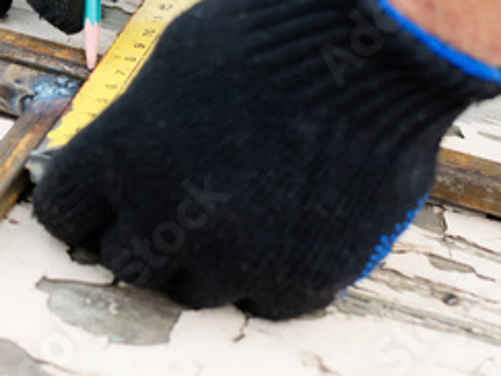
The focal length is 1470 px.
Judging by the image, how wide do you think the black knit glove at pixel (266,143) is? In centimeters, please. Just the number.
9.8
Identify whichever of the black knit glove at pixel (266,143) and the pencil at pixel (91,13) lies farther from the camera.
pencil
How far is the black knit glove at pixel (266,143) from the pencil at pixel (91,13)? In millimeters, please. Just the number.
133
